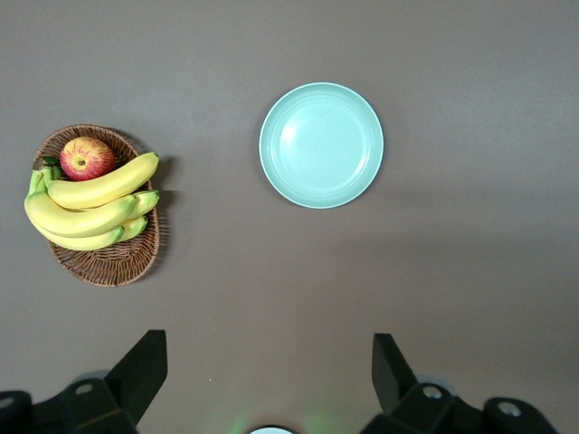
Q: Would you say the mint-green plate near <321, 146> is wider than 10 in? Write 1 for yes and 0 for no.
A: 0
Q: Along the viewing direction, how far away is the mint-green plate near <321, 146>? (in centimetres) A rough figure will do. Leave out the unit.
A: 58
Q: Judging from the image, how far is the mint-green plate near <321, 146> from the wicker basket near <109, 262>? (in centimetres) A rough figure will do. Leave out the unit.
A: 43
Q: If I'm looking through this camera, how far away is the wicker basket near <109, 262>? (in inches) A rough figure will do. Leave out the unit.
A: 25
